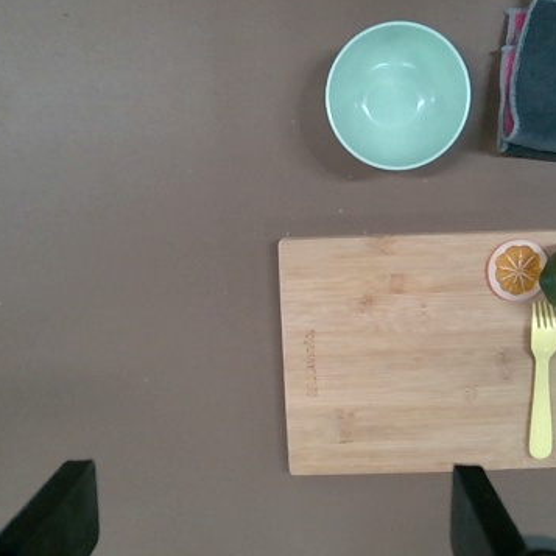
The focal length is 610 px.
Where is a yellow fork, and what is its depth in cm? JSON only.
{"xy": [542, 315], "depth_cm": 56.4}
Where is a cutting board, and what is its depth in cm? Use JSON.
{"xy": [411, 365], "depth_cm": 58.2}
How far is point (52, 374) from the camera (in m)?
0.60
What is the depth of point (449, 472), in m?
0.61
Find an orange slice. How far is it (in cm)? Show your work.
Location: (519, 260)
Edge pixels: (517, 240), (517, 299)
Size in the image = 299 - 240 = 59 px
Actual size ≈ 5.5 cm
Distance from the camera = focal length × actual size / size in the image = 610 × 5.5 / 59 = 56.9 cm
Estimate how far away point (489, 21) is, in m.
0.54
